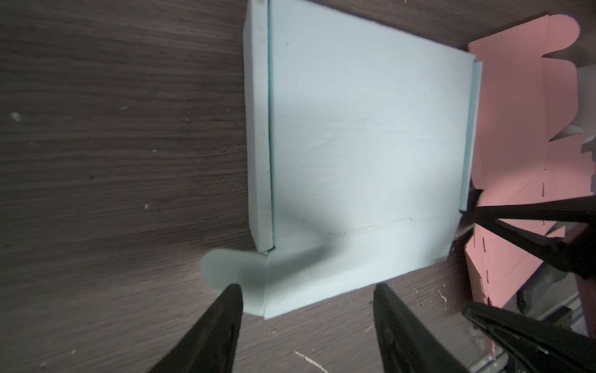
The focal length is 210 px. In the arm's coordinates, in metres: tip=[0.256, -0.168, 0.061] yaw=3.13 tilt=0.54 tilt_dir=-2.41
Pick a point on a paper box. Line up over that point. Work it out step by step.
Paper box: at (363, 96)
Going straight down, the gripper lands at: (294, 284)
Error right in the picture ~ 0.036 m
Error up in the picture ~ 0.087 m
Picture right, in the arm's axes = (cos(yaw), sin(yaw)) = (cos(3.13), sin(3.13)) = (-1.000, 0.012)
Picture up, in the arm's axes = (-sin(yaw), cos(yaw)) = (-0.012, -1.000)
Move = error right * picture right + error up * picture up = 0.036 * (-1.000, 0.012) + 0.087 * (-0.012, -1.000) = (-0.037, -0.087) m
Goal = tip + move = (0.256, -0.168) + (-0.037, -0.087) = (0.219, -0.255) m
Length of the move = sqrt((-0.037)**2 + (-0.087)**2) = 0.095 m
Lined up to begin with (within 0.02 m)? 0.095 >= 0.02, so no
